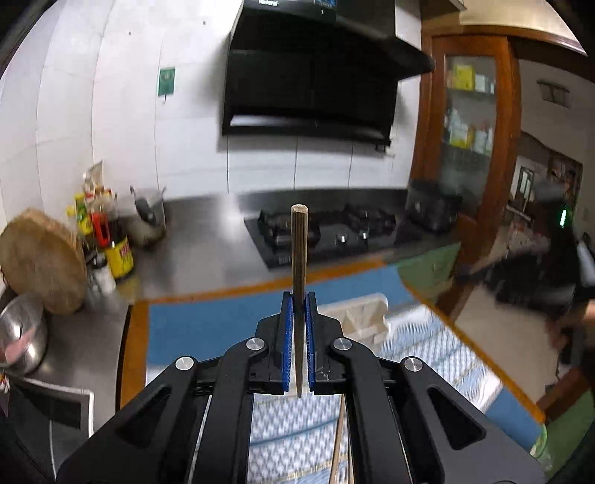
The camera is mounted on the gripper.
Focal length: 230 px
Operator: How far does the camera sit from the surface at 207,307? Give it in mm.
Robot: 482 mm
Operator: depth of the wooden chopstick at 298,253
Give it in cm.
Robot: 9.8 cm
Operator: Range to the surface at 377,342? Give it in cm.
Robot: 33.5 cm
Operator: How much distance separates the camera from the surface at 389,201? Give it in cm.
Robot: 138.1 cm
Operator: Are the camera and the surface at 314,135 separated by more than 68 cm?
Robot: yes
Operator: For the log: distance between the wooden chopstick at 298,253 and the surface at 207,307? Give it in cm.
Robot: 46.2 cm
